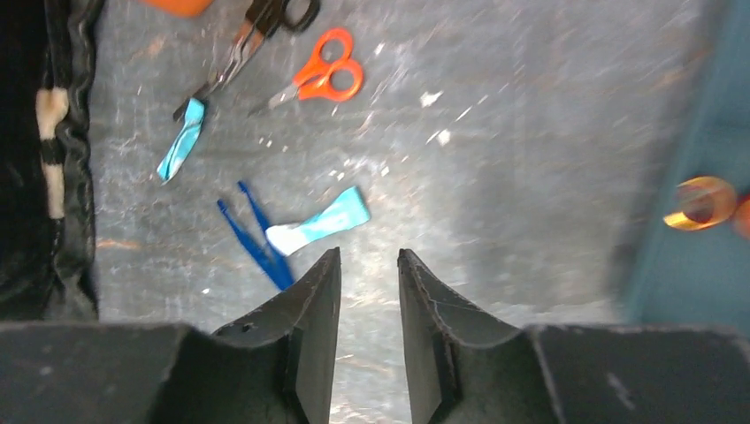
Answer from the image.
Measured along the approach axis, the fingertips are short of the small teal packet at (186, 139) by 14.6 centimetres.
